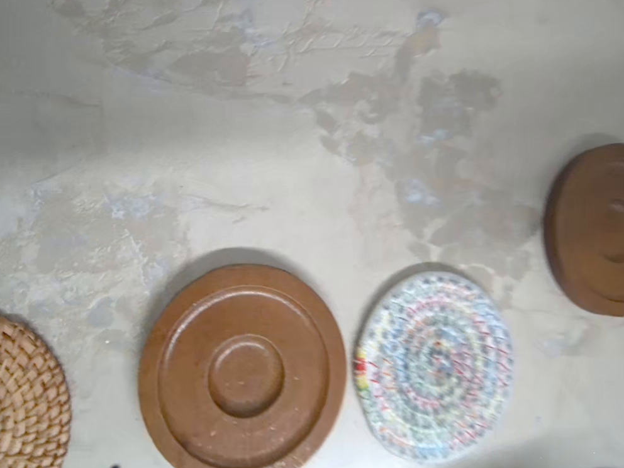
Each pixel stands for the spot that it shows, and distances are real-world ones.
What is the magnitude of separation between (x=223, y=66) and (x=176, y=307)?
4.72 inches

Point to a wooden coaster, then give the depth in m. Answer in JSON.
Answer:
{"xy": [241, 377], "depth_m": 0.215}

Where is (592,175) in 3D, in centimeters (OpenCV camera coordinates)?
(18.0, -3.4, 27.3)

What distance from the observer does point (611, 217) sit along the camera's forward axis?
273 millimetres

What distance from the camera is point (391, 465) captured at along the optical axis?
9.32 inches

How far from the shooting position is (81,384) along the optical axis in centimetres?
20.2

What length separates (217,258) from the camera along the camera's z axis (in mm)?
222

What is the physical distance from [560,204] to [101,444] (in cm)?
29.0

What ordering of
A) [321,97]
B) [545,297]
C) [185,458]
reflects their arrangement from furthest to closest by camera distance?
[545,297], [321,97], [185,458]

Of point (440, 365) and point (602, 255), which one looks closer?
point (440, 365)

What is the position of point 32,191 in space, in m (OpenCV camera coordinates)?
(-0.133, -0.018, 0.203)

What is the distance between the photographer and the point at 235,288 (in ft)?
0.699

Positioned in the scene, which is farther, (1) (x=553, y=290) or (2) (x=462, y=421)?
(1) (x=553, y=290)

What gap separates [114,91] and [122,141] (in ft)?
0.077

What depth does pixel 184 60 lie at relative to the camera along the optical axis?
0.736 feet

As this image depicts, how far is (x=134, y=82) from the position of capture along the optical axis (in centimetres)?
21.8

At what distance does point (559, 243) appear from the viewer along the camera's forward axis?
26.3 centimetres

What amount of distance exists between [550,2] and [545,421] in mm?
253
